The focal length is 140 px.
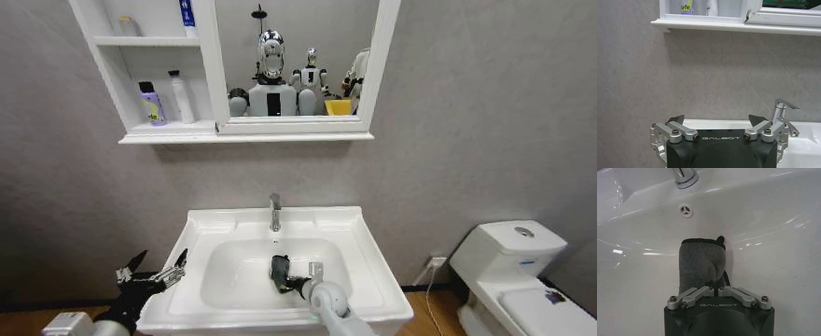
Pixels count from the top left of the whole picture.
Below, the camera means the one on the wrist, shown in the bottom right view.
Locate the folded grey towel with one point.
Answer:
(701,264)

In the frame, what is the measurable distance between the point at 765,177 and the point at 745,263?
143mm

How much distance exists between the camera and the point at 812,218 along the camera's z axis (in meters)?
0.195

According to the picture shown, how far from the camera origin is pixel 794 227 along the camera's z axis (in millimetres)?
215

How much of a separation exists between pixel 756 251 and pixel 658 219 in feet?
0.693

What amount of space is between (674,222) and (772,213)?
0.620 ft

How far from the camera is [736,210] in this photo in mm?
243

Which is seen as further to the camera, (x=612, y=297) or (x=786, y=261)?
(x=612, y=297)

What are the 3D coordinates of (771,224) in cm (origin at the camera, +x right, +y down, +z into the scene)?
(11.1, -5.0, 23.5)

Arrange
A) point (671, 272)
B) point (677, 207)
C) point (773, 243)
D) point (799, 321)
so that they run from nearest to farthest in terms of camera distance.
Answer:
1. point (799, 321)
2. point (773, 243)
3. point (677, 207)
4. point (671, 272)

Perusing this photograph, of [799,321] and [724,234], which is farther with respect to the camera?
[724,234]

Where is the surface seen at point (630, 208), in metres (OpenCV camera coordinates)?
(-0.181, -0.105, 0.319)

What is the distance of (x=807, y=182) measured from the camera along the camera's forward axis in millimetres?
189

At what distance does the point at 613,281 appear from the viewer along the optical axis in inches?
13.41

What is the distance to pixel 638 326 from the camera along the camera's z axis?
26.4 cm

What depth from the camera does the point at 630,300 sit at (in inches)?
12.07

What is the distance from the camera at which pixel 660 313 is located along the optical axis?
266mm

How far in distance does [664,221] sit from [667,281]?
0.438 feet
